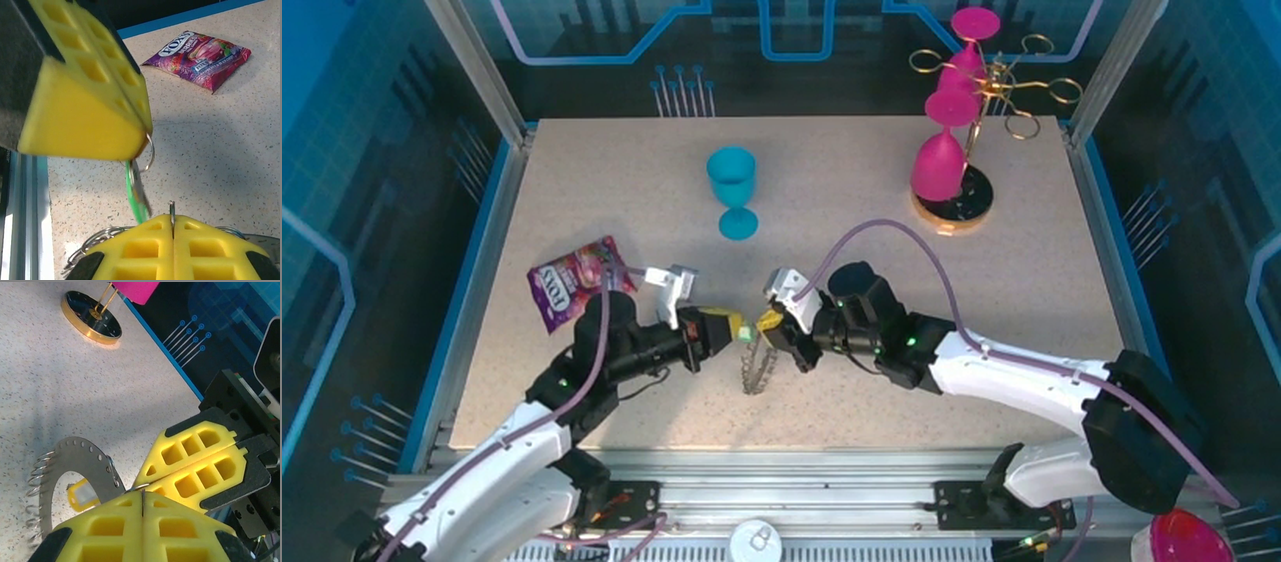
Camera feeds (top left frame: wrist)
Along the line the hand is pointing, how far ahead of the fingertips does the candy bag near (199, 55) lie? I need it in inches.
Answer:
14.3
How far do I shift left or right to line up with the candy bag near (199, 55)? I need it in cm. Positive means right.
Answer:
4.7
